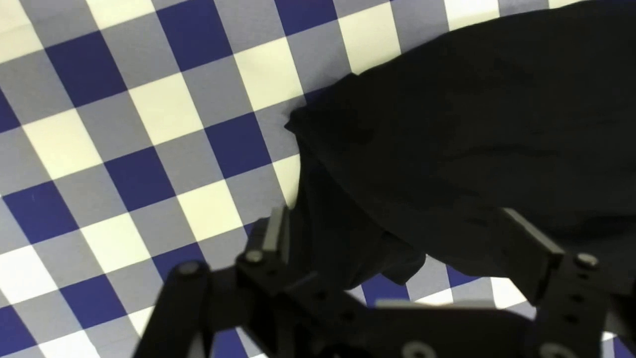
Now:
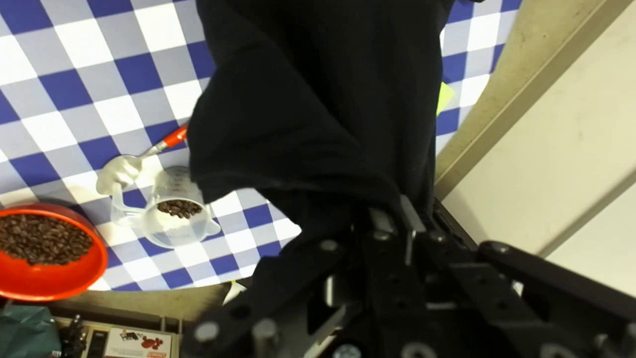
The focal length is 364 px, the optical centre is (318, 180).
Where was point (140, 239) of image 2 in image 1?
out of view
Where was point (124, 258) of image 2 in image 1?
out of view
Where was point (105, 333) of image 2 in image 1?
out of view
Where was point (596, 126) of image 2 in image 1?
out of view
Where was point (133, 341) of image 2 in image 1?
out of view
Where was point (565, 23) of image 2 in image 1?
out of view
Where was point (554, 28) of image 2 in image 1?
out of view
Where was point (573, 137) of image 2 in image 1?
out of view
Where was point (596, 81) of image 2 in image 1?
out of view
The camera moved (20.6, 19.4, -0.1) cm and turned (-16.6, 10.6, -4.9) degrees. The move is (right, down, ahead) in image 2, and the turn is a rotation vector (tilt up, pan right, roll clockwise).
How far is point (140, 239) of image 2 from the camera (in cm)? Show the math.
In image 1: out of view, so can't triangulate
Estimated depth ~ 54.3 cm
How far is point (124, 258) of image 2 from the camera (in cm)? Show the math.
In image 1: out of view, so can't triangulate
Estimated depth ~ 55.5 cm
